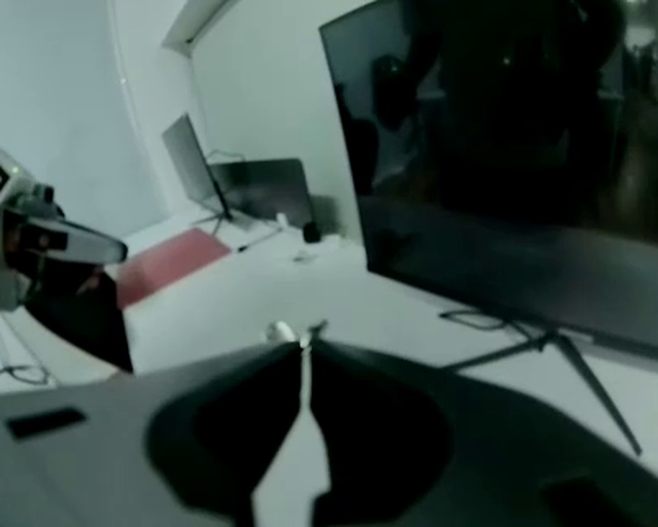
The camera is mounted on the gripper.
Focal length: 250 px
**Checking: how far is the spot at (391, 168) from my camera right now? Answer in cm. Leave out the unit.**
28

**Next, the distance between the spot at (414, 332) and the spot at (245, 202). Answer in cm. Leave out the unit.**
84

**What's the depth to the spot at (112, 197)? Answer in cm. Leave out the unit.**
105

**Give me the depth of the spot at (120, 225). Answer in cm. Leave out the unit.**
112

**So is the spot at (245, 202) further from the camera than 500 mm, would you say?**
Yep

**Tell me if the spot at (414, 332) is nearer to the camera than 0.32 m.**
Nope

